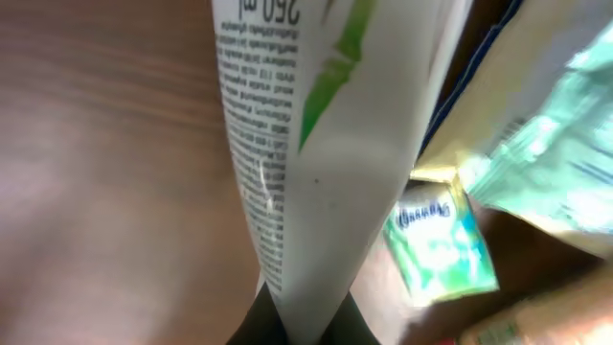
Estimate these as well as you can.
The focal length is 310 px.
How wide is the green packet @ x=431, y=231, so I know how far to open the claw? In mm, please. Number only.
51
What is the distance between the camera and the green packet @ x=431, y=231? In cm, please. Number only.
18.0
